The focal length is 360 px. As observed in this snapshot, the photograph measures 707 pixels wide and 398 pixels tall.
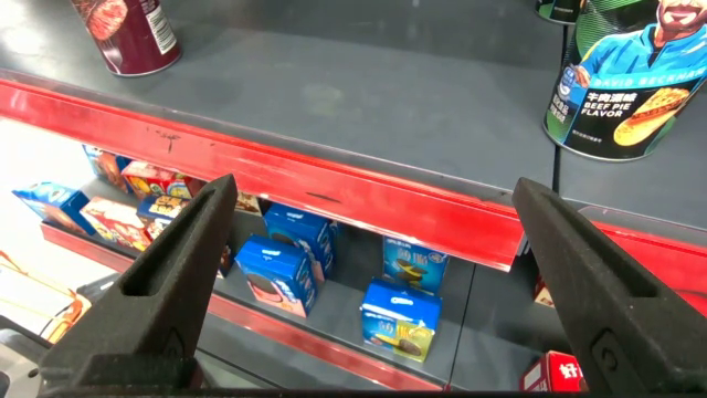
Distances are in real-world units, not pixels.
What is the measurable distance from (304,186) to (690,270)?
228 millimetres

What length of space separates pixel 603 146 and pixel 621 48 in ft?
0.195

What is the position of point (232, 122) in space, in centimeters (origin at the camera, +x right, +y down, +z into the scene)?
(-9.2, -5.8, 27.5)

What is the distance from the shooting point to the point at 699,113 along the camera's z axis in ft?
0.799

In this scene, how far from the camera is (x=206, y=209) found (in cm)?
10.0

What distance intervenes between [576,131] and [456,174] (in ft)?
0.249

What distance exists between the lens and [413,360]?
544 millimetres

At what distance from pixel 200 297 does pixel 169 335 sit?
1.7 cm

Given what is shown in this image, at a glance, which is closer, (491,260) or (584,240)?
(584,240)

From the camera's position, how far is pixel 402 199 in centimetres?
23.1

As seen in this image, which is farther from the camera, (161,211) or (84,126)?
(161,211)

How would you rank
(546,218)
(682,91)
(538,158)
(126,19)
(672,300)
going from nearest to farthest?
1. (672,300)
2. (546,218)
3. (682,91)
4. (538,158)
5. (126,19)

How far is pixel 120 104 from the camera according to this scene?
306mm

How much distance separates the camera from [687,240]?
0.189 meters

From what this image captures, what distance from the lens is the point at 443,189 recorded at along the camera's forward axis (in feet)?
0.743

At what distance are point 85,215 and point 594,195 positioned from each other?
81.9cm

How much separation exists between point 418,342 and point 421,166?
353 mm

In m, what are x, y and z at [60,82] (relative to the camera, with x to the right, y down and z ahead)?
(-0.266, -0.105, 0.324)

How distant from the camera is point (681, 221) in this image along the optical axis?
0.623 ft

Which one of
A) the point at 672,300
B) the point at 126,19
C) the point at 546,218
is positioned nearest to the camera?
the point at 672,300

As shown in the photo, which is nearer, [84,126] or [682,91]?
[682,91]

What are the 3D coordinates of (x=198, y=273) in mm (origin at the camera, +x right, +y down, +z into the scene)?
(-39, 19, 90)

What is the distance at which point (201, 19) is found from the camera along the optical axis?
0.398 metres
